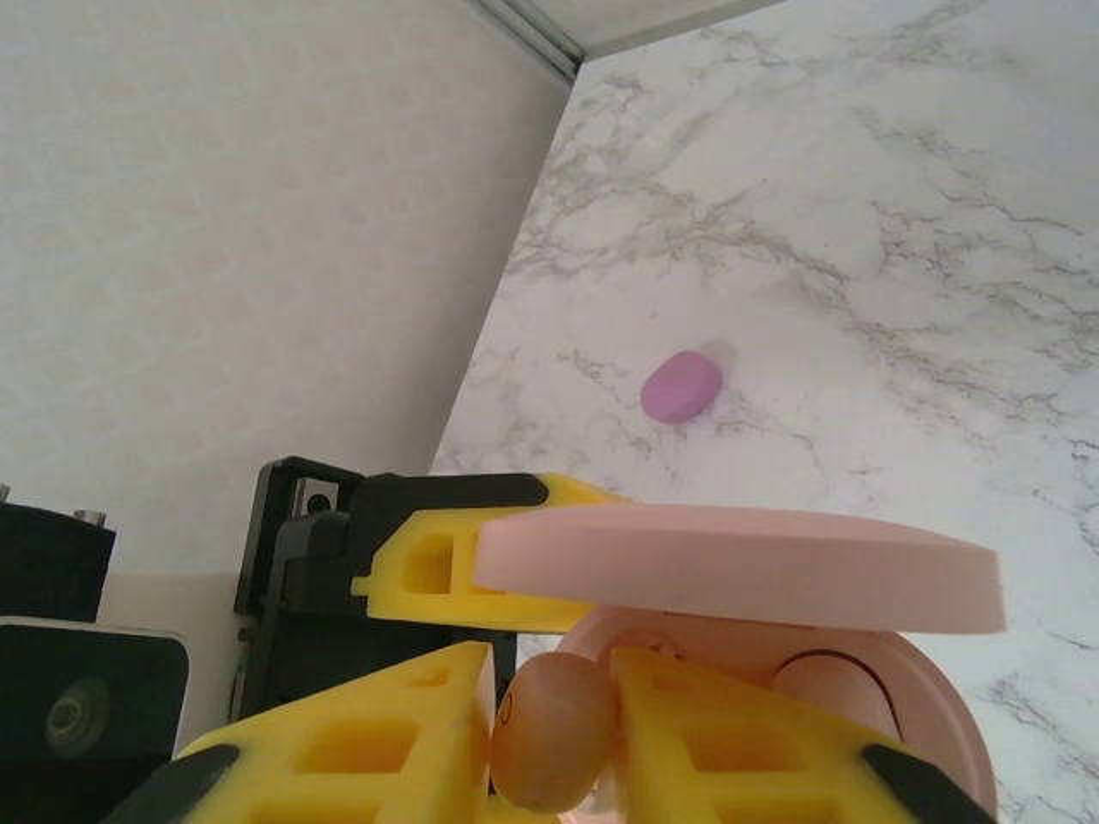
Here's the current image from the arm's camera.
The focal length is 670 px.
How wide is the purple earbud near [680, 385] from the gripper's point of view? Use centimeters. Probably around 5.8 centimeters.
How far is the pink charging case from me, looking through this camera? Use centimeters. 8.0 centimeters.
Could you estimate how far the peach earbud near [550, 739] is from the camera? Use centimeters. Estimated at 8.0 centimeters.
